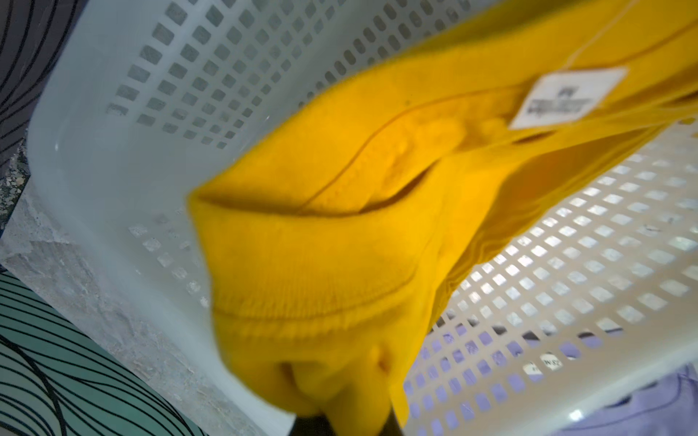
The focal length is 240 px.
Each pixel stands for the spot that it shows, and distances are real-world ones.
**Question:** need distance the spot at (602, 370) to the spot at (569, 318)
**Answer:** 0.026 meters

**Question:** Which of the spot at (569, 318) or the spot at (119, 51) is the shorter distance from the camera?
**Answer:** the spot at (119, 51)

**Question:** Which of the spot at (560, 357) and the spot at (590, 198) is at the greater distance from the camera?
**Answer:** the spot at (590, 198)

